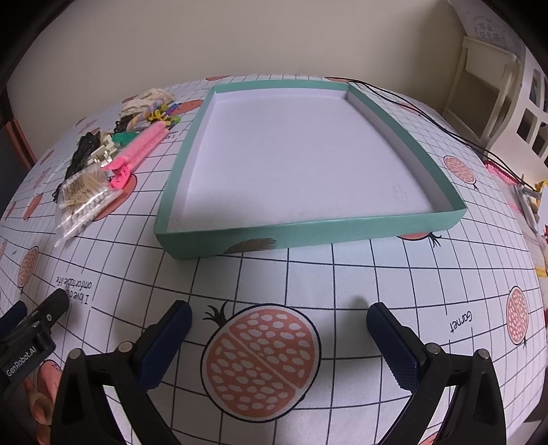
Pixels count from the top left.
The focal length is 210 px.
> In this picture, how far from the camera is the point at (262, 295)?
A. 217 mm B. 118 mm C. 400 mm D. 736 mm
B
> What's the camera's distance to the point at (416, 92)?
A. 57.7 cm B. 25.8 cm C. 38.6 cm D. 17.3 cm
C
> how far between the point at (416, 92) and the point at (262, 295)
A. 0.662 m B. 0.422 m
A
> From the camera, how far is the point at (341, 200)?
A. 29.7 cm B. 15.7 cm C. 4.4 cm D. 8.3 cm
B
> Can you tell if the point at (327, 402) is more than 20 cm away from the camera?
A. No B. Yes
A
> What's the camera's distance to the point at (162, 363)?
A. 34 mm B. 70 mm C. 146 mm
B
